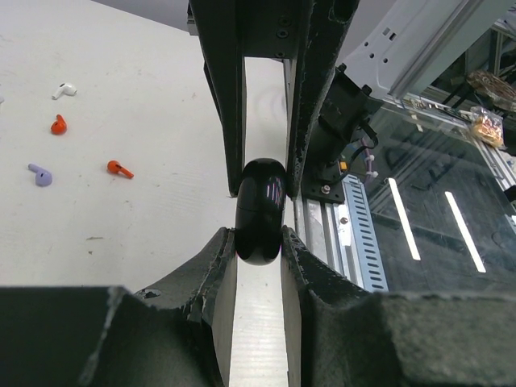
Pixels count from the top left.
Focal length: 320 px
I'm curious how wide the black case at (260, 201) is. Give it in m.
approx. 0.020 m
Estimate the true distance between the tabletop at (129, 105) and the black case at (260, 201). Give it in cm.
approx. 40.5 cm
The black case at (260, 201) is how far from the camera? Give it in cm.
approx. 12.9 cm
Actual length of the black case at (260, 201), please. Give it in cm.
approx. 4.6 cm
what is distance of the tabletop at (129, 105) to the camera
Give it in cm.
approx. 46.0 cm
